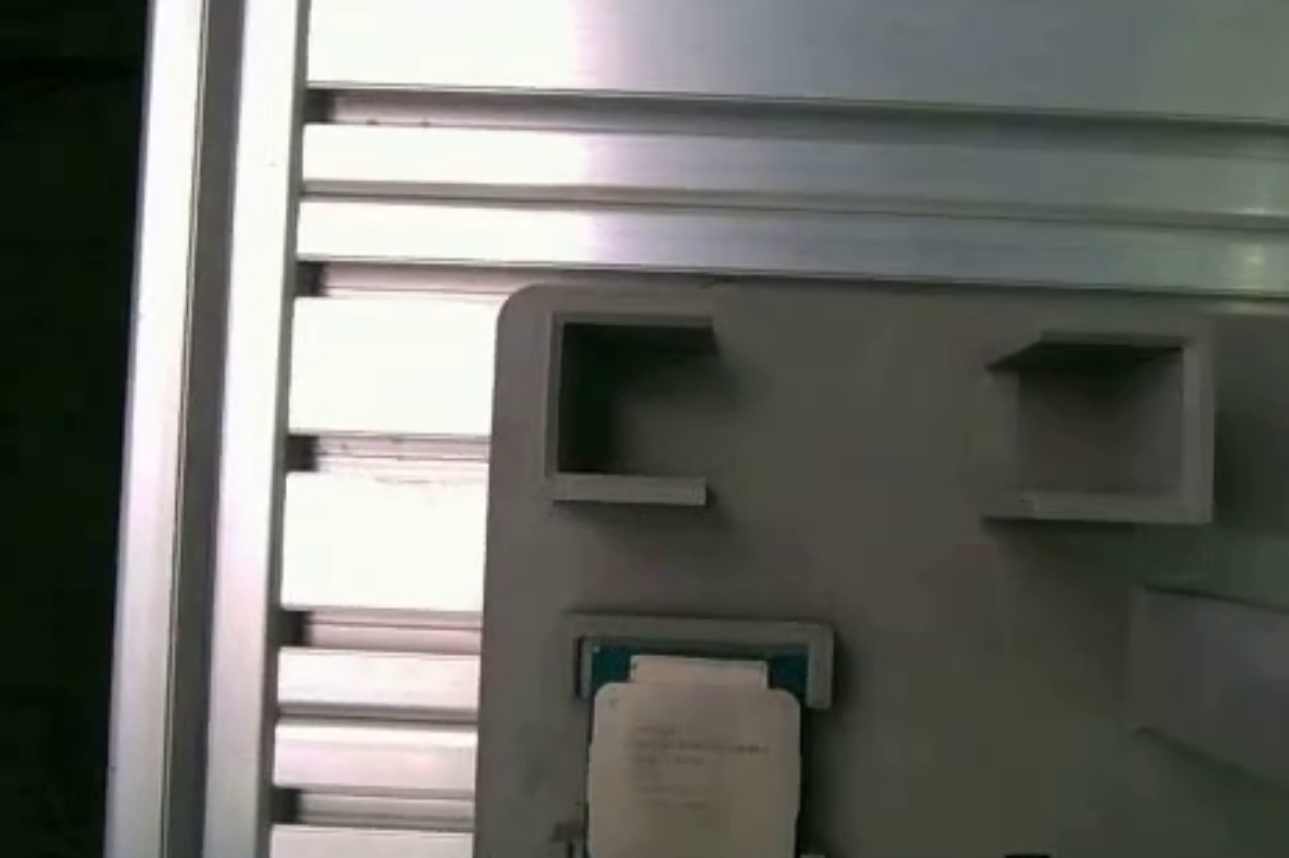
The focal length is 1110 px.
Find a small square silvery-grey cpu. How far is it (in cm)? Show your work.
Position in the image: (695, 745)
Endpoints: (587, 772), (798, 780)
Span in the image = sqrt((798 - 587)^2 + (780 - 772)^2) = 211 px
True span ≈ 4.3 cm
Distance = focal length * true span / span in the image = 1110 * 4.3 / 211 = 22.6 cm
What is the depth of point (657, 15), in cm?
25.3
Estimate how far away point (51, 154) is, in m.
1.106
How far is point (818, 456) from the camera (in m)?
0.243
